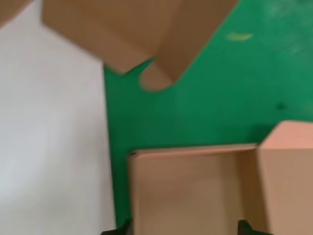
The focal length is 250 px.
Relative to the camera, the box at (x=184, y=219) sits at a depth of 0.317 m.
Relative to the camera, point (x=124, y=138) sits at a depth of 0.327 m.
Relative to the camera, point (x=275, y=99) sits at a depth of 0.416 m.
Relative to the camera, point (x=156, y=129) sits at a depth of 0.341 m.
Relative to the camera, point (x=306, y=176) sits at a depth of 0.384 m.
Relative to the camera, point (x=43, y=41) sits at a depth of 0.332 m.
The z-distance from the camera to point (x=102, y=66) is 0.345 m.
